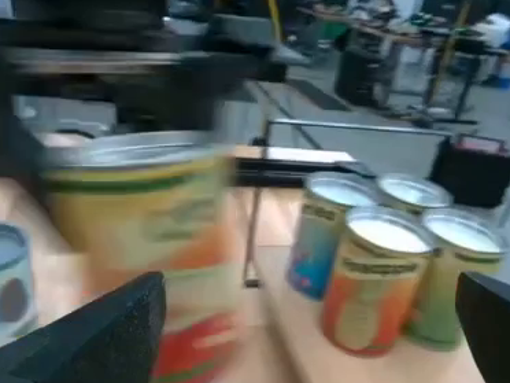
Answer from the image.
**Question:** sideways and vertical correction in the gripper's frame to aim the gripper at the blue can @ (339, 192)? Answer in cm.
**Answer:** 4.2cm right / 6.2cm down

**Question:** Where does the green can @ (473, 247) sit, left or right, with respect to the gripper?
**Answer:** right

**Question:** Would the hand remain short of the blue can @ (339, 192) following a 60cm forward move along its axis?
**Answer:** no

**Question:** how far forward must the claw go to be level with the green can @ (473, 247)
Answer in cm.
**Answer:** 19.9cm

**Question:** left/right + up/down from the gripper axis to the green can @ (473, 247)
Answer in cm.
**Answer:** 13.4cm right / 8.4cm down

